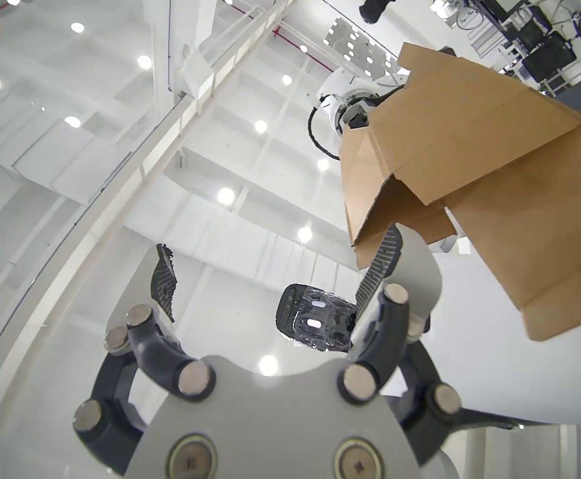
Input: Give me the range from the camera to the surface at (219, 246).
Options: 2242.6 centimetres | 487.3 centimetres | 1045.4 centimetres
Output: 487.3 centimetres
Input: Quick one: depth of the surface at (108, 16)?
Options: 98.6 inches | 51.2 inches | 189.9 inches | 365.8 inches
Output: 189.9 inches
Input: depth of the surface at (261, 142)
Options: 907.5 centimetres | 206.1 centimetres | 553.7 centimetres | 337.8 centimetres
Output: 553.7 centimetres
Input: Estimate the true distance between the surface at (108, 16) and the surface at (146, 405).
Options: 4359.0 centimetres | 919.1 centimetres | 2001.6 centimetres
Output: 919.1 centimetres
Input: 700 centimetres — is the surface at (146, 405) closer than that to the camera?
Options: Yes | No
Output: Yes
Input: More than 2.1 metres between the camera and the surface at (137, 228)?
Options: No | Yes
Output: Yes
